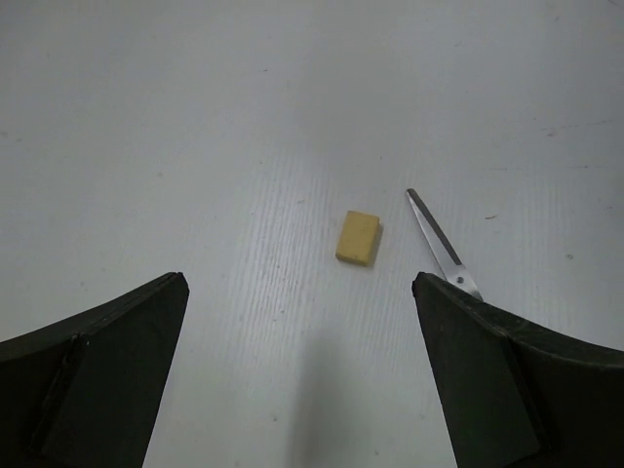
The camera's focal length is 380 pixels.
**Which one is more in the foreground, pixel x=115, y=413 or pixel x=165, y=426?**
pixel x=115, y=413

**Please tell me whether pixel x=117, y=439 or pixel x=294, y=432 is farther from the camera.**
pixel x=294, y=432

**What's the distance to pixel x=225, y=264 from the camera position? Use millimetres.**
~271 millimetres

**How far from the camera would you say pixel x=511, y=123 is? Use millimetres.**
~271 millimetres

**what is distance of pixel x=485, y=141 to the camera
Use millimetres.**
~270 millimetres

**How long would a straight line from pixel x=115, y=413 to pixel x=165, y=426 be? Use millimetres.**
~167 millimetres

